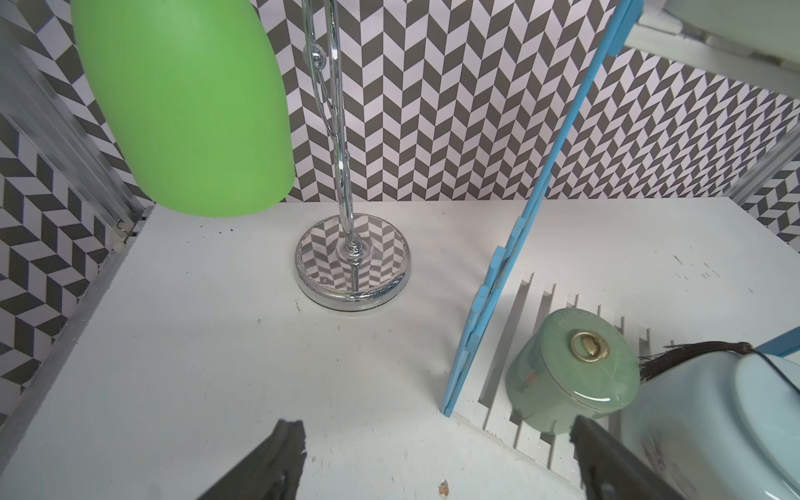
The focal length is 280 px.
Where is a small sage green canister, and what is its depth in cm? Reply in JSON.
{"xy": [573, 372], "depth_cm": 21.9}
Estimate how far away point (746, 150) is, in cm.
54.9
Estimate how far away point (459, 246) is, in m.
0.422
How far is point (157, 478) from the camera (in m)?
0.222
